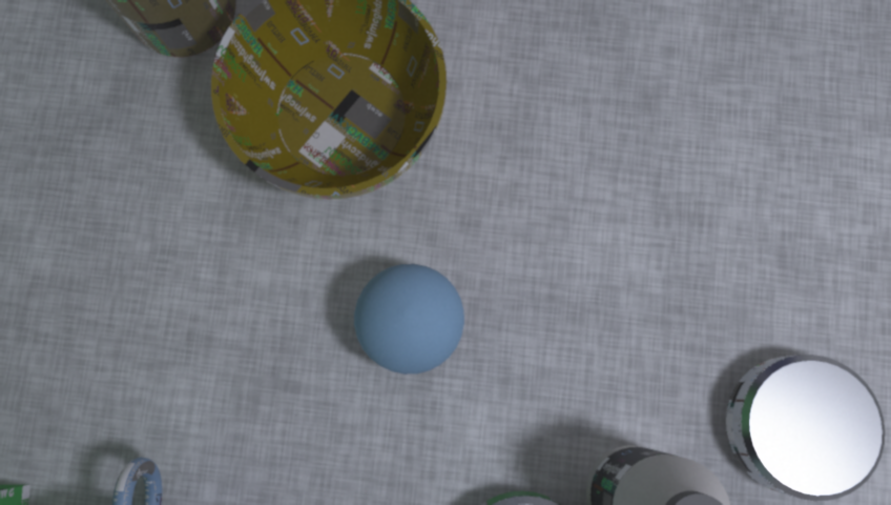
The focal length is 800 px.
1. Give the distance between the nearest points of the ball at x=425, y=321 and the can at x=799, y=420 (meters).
Approx. 0.172 m
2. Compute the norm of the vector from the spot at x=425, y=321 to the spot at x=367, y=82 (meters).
Approx. 0.182 m
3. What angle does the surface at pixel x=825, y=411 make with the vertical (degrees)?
Approx. 90 degrees
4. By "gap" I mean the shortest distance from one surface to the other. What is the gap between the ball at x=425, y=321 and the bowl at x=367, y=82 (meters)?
Approx. 0.047 m
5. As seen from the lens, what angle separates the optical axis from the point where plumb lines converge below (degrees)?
Approx. 10 degrees
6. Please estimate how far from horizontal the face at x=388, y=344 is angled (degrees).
Approx. 38 degrees
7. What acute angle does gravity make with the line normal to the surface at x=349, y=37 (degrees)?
Approx. 55 degrees
